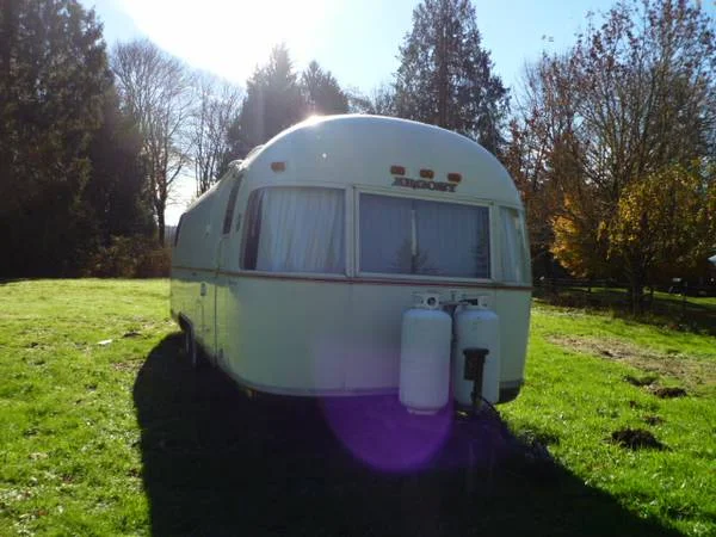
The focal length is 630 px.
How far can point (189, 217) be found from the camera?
30.8ft

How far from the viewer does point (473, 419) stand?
4.66 metres

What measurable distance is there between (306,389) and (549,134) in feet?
65.9

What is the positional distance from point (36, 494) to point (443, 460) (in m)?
3.07

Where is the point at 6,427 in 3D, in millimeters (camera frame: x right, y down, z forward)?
(-3178, 1441, 5703)

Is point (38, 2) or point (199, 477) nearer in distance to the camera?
point (199, 477)

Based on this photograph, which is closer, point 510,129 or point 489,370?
point 489,370

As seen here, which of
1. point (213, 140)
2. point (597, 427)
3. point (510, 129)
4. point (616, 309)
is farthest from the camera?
point (213, 140)

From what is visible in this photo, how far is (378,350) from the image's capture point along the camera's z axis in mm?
4887

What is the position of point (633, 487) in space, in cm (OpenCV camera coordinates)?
(202, 161, 464)

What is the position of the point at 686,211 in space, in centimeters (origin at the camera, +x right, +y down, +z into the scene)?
(921, -159, 1767)

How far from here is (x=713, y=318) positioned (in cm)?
2028

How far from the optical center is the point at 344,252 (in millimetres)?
4820

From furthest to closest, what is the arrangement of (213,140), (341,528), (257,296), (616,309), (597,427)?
(213,140)
(616,309)
(597,427)
(257,296)
(341,528)

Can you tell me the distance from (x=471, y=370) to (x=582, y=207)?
1803cm

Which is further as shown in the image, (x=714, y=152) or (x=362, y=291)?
(x=714, y=152)

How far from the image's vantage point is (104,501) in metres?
4.33

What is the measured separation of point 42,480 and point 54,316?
952cm

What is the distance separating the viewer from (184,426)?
605cm

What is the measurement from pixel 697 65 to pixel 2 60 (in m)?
27.5

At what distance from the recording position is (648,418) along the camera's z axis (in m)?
6.59

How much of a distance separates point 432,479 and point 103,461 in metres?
2.62

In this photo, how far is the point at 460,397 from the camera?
466 cm
